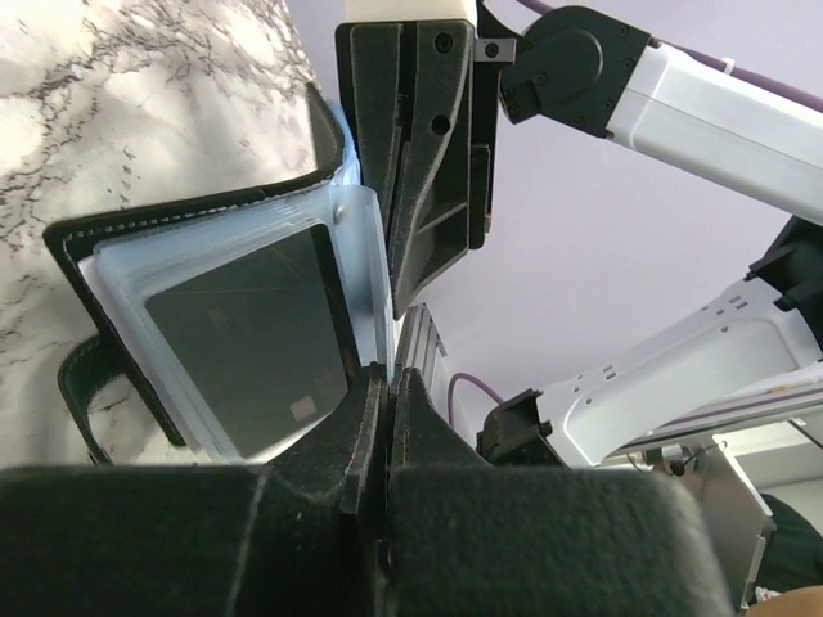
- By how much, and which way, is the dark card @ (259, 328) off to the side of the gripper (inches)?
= left 1.7
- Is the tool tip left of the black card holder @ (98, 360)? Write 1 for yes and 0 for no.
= 0
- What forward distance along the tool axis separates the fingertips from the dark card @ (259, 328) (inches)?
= 0.7
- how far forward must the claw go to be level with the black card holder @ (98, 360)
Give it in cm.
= 2.6
